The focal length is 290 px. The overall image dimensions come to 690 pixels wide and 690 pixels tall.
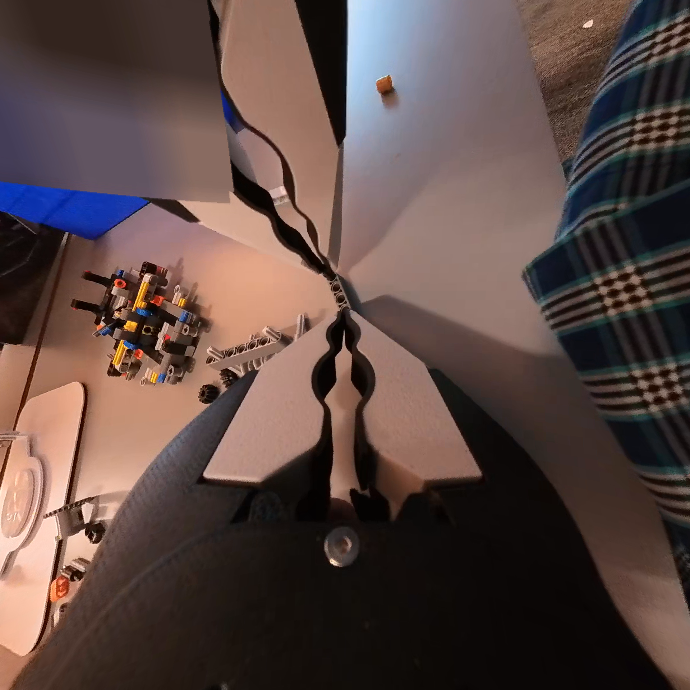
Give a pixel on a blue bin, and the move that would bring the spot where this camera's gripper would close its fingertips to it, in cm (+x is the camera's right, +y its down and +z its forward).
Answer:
(70,216), offset (-32.1, -13.4, 18.7)

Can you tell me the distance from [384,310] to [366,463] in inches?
3.77

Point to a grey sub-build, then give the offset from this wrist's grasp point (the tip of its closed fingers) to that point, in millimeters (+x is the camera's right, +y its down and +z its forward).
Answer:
[250,349], offset (-51, 18, 3)

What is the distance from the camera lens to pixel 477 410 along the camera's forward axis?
0.264ft

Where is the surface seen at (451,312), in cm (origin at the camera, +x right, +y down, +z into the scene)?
(5.0, -1.5, 13.6)

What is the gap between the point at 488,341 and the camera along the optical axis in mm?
125

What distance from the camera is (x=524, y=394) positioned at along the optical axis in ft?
0.375

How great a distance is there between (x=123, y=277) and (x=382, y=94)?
30.7 cm

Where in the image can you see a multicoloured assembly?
(142, 325)

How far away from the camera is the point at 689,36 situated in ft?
0.222

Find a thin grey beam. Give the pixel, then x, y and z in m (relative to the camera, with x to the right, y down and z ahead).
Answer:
(339, 295), at (-0.003, -0.027, 0.160)

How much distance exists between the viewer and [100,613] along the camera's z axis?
45 mm

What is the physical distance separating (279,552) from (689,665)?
12.4 cm

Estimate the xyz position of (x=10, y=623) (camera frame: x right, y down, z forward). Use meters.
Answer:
(-0.295, 0.246, 0.255)

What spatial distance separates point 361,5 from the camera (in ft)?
0.732

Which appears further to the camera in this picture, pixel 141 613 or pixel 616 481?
pixel 616 481

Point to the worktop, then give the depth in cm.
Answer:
[429, 187], 15.7 cm

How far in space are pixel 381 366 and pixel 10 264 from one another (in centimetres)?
60.1

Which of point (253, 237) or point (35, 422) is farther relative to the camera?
point (35, 422)

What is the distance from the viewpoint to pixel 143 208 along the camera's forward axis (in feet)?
1.098

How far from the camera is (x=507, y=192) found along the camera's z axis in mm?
136
